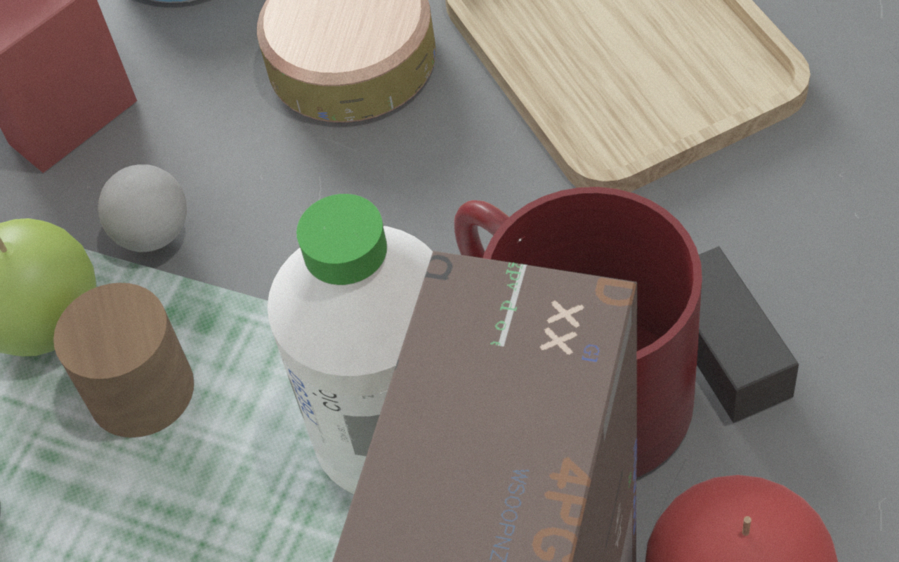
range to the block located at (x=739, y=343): 24.4 inches
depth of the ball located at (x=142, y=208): 26.7 inches
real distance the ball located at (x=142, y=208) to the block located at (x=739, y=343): 10.5 inches
